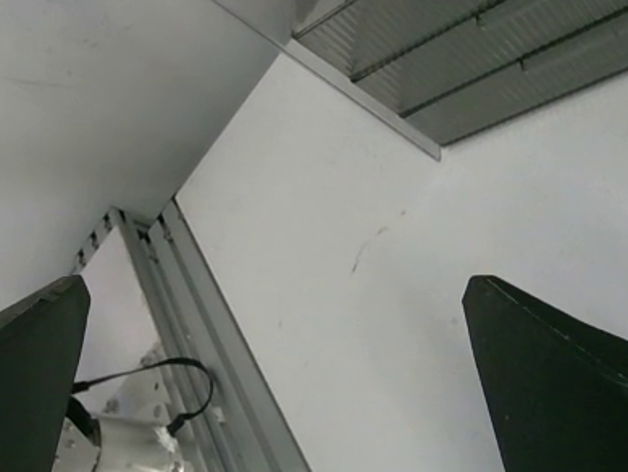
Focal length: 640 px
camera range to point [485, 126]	42.6 centimeters
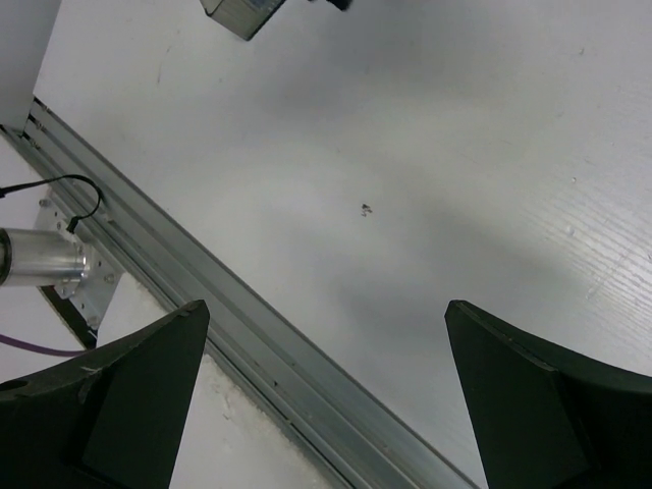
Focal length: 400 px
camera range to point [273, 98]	35.6 centimeters
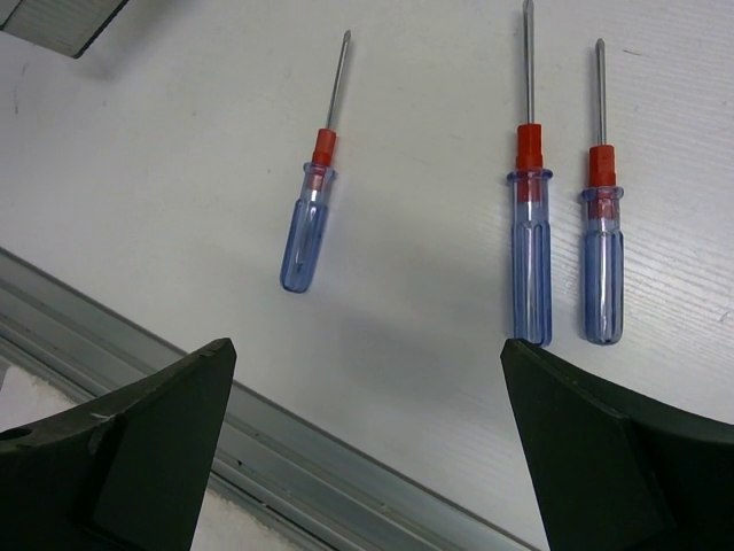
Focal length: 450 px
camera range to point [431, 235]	26.8 centimeters
